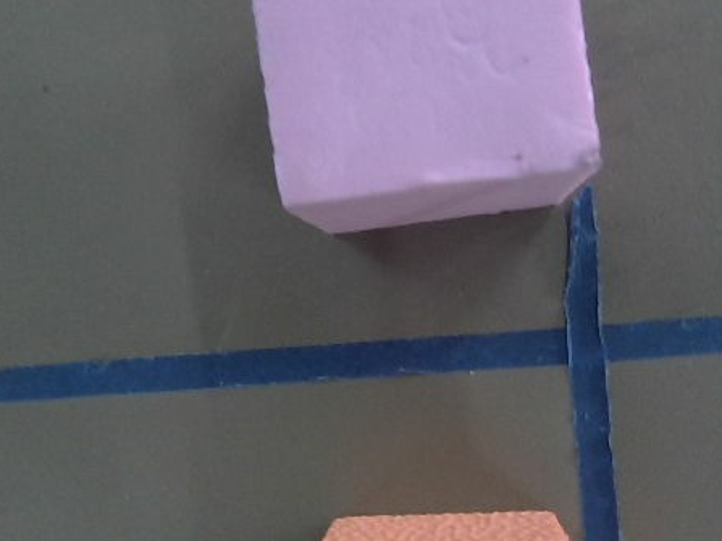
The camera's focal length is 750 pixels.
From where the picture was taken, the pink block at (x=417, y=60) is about 0.14 m away.
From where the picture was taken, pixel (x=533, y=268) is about 0.20 m away.
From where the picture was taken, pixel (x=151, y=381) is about 0.21 m away.
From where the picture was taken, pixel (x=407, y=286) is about 0.20 m away.
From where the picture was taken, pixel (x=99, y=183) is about 0.21 m away.
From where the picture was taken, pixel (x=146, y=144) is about 0.21 m away.
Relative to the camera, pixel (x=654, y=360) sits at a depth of 0.19 m.
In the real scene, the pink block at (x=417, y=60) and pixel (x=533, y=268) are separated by 0.08 m, point to point.
